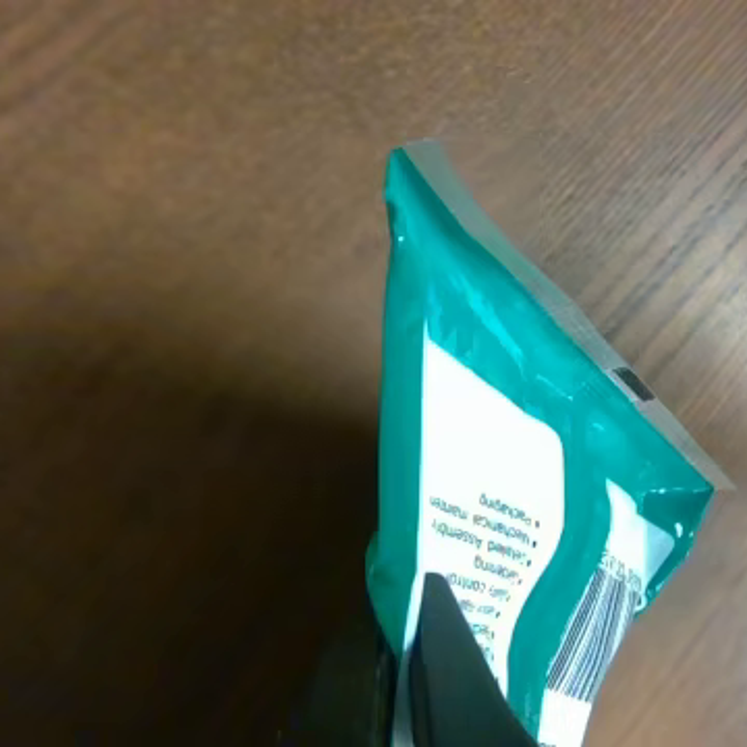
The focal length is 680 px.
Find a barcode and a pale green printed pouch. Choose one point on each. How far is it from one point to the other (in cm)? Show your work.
Barcode: at (602, 619), depth: about 14.2 cm
Pale green printed pouch: at (552, 480), depth: about 12.1 cm
Offset in the image plane: about 3.6 cm
Depth offset = 14.2 - 12.1 = 2.1 cm
Distance = sqrt(offset in the image plane^2 + depth offset^2) = sqrt(3.6^2 + 2.1^2) = 4.2 cm
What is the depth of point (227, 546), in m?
0.17
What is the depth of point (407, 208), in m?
0.09
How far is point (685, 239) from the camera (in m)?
0.21
